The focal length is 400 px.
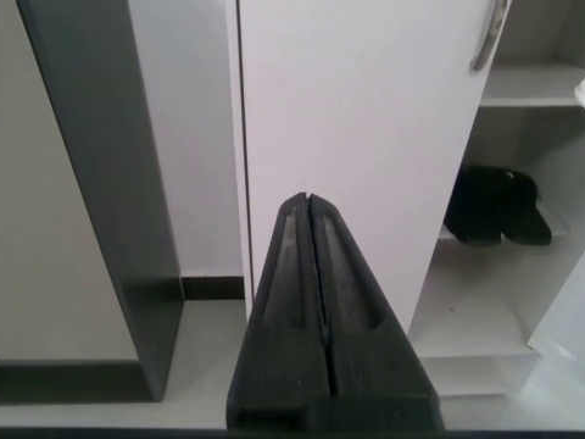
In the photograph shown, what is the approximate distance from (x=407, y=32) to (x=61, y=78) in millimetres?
314

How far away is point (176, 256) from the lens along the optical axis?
2.677ft

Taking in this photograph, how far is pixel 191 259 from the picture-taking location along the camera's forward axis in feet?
2.755

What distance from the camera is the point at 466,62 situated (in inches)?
14.74

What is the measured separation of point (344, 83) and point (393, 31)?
0.058 m

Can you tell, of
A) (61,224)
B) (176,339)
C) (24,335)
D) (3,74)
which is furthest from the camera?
(176,339)

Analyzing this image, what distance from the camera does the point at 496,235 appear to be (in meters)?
0.567

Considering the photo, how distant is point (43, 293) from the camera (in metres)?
0.522

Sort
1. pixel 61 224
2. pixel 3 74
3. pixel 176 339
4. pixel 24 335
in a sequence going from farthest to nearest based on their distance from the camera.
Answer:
pixel 176 339 > pixel 24 335 > pixel 61 224 > pixel 3 74

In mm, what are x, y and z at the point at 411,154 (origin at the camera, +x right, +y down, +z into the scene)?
(121, -67, 428)

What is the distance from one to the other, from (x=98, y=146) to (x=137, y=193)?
0.142 m

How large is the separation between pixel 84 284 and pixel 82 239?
0.260ft

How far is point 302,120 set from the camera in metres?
0.394

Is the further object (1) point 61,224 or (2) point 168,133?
(2) point 168,133

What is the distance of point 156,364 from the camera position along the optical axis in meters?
0.676

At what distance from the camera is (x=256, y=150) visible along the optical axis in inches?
16.18

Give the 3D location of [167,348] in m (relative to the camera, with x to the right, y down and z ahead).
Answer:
(-0.236, 0.241, 0.752)

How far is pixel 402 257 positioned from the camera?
1.701ft

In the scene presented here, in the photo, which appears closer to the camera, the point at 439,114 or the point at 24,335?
the point at 439,114

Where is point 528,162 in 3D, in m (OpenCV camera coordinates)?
(0.383, -0.092, 0.686)

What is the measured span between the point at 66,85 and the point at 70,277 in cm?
24.6

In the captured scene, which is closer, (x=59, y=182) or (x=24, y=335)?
(x=59, y=182)

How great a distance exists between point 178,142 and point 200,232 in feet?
0.645
